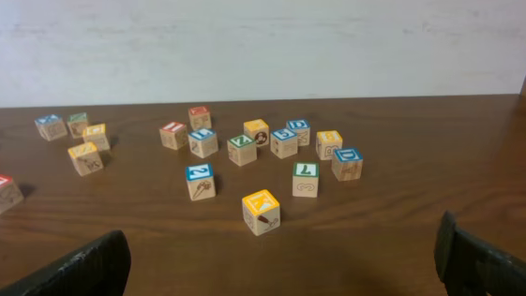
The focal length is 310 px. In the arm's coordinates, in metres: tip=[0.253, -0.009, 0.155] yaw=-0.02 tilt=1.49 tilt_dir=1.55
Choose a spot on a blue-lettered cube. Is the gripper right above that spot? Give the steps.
Blue-lettered cube: pixel (283, 140)
Going straight down, the gripper lands: below the image
Offset right in the image ≈ 0.001 m
Offset up in the image ≈ 0.307 m
Image right, in the arm's axes = (cos(yaw), sin(yaw)) = (cos(-0.02), sin(-0.02)) = (1.000, -0.020)
Image up, in the arm's axes = (-sin(yaw), cos(yaw)) = (0.020, 1.000)
Move = offset right · image right + offset up · image up = 0.001 · (1.000, -0.020) + 0.307 · (0.020, 1.000) = (0.007, 0.307) m
Target = tip + move = (0.253, -0.009) + (0.007, 0.307) = (0.260, 0.298) m
Distance to move = √(0.007² + 0.307²) = 0.307 m
Lined up (within 0.02 m)? 0.307 ≥ 0.02, so no
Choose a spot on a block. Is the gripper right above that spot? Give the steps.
Block: pixel (260, 203)
Going straight down, the gripper lands: below the image
Offset right in the image ≈ -0.024 m
Offset up in the image ≈ 0.176 m
Image right, in the arm's axes = (cos(yaw), sin(yaw)) = (cos(-0.02), sin(-0.02)) = (1.000, -0.020)
Image up, in the arm's axes = (-sin(yaw), cos(yaw)) = (0.020, 1.000)
Move = offset right · image right + offset up · image up = -0.024 · (1.000, -0.020) + 0.176 · (0.020, 1.000) = (-0.020, 0.176) m
Target = tip + move = (0.253, -0.009) + (-0.020, 0.176) = (0.233, 0.167) m
Distance to move = √((-0.020)² + 0.176²) = 0.177 m
Lined up (within 0.02 m)? 0.177 ≥ 0.02, so no
